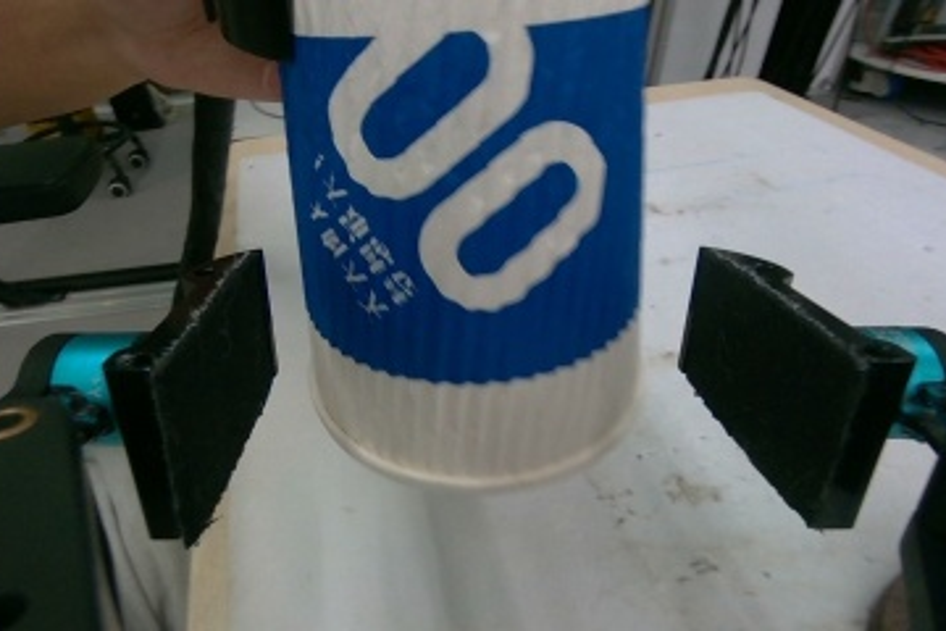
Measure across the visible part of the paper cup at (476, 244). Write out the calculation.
Real size ~ 5.9 cm
Edges: (300, 244), (639, 244)
Size in pixels = 639 - 300 = 339 px
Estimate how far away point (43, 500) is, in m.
0.054
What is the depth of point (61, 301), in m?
1.430
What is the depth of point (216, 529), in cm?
21.7
